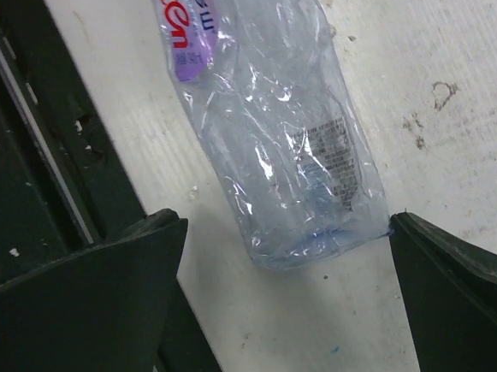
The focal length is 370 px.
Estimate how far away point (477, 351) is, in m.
0.080
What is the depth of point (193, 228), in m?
0.169
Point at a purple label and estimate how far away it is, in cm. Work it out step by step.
Location: (192, 41)
Edges: (163, 26), (215, 13)
Size in the image = sqrt((215 - 163)**2 + (26 - 13)**2) = 54 px
True size ~ 2.1 cm
Depth = focal length * true size / size in the image = 370 * 2.1 / 54 = 14.4 cm
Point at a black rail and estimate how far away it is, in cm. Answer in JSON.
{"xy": [10, 139], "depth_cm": 16.6}
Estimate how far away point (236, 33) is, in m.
0.150
